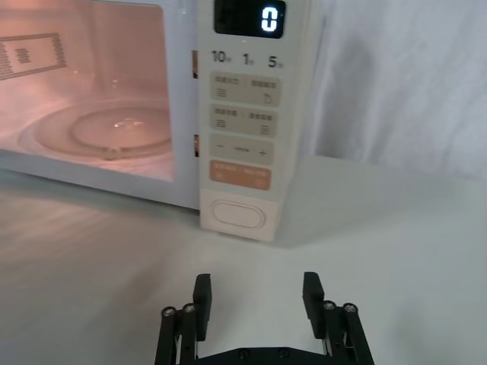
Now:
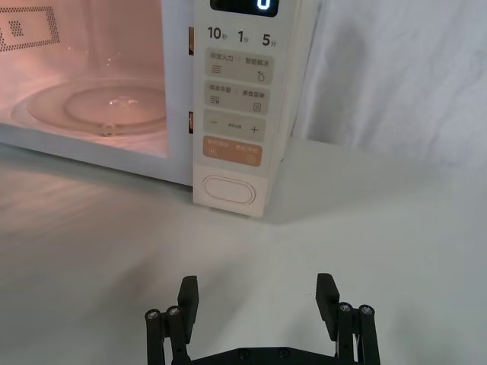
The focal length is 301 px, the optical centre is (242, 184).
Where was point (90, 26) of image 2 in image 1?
[95, 50]
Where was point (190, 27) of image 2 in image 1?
[194, 51]
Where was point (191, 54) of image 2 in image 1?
[195, 77]
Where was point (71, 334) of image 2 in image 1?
out of view
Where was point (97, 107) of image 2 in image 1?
[102, 130]
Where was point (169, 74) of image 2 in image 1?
[173, 99]
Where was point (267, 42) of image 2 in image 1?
[273, 64]
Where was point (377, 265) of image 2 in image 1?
[397, 290]
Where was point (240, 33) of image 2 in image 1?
[245, 55]
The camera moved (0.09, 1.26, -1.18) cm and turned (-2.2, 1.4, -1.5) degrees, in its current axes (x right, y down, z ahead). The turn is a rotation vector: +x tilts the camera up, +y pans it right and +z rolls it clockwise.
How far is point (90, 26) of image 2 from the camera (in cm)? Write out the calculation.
In image 1: (95, 50)
Lens distortion: small
Without the rotation = (95, 50) rotated by (2.2, -1.4, 1.5) degrees = (87, 30)
Parallax in y = 30 - 26 = 4 px, too small to triangulate
Depth by eye ≈ 56.6 cm
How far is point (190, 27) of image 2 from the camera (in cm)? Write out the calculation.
In image 1: (194, 51)
Lens distortion: small
Without the rotation = (194, 51) rotated by (2.2, -1.4, 1.5) degrees = (189, 35)
Parallax in y = 35 - 27 = 8 px, too small to triangulate
Depth by eye ≈ 24.3 cm
